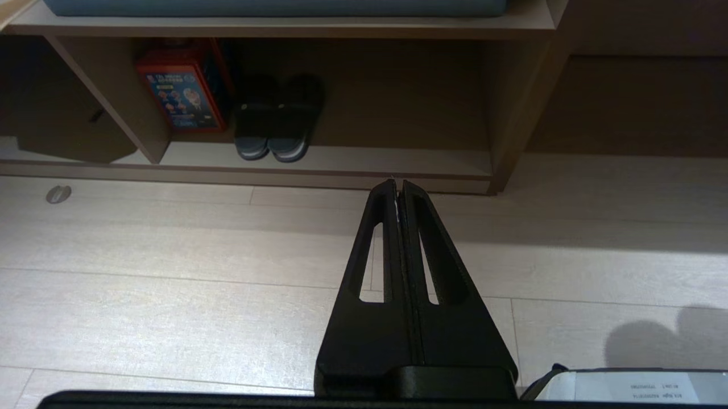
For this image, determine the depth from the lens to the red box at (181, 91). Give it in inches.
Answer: About 32.2 in.
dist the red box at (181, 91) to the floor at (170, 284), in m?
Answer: About 0.425 m.
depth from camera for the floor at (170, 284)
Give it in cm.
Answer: About 79.8 cm.
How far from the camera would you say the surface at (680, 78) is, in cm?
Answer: About 104.9 cm.
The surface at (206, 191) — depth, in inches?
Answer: About 36.2 in.
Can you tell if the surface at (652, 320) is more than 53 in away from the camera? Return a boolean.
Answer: False
